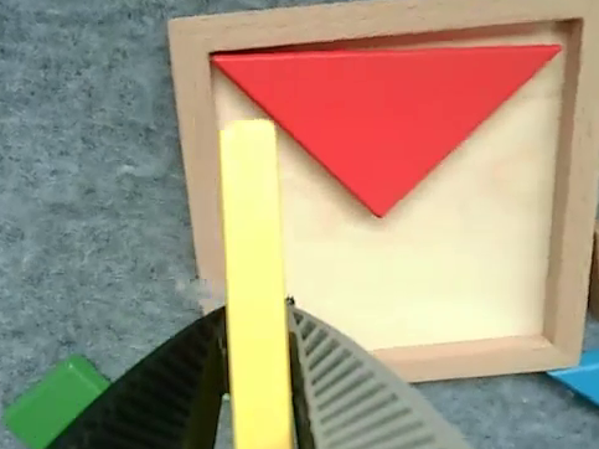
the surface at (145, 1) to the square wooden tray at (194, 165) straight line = 4.8 cm
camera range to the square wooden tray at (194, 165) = 16.5 cm
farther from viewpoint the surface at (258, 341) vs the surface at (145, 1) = the surface at (145, 1)
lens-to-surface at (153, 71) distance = 16.5 cm
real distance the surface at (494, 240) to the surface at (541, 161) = 2.7 cm
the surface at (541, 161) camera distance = 17.6 cm
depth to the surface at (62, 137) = 16.9 cm
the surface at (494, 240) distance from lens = 18.2 cm
